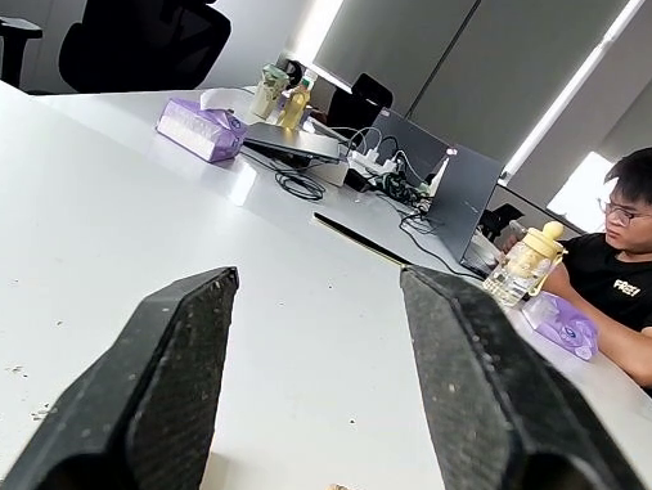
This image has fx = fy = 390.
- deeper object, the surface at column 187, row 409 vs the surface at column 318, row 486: The surface at column 318, row 486.
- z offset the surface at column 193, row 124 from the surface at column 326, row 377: 28 cm.
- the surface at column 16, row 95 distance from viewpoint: 43 cm.
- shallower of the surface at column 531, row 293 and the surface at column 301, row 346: The surface at column 301, row 346.
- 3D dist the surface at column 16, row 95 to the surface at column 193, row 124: 22 cm.
